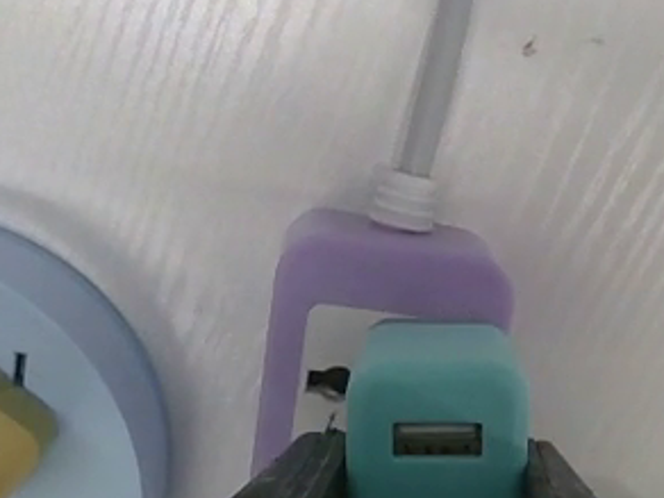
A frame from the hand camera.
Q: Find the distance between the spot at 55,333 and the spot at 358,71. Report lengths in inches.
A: ~3 inches
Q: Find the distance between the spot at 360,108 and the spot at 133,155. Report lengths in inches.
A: ~2 inches
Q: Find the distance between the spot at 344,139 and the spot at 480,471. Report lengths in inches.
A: ~4 inches
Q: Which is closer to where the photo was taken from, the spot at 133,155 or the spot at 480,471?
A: That would be the spot at 480,471.
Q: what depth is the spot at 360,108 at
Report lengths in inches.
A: That's 8 inches.
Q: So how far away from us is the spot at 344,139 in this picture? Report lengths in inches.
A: Maybe 8 inches.
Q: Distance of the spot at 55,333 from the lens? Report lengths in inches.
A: Approximately 7 inches.
